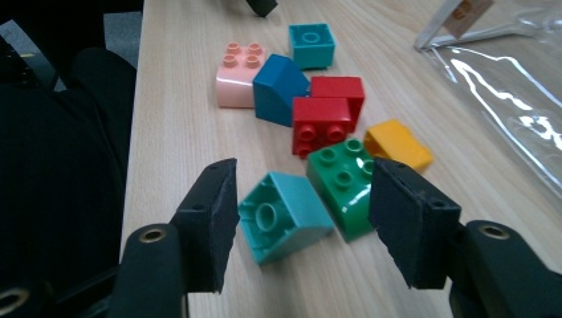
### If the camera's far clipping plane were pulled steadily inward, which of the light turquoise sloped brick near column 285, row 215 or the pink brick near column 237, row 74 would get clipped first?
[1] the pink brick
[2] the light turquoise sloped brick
[1] the pink brick

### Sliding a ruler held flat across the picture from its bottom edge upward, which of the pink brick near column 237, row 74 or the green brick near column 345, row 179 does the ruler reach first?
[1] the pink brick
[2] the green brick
[2] the green brick

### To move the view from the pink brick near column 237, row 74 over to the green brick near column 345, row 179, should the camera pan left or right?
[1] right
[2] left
[1] right

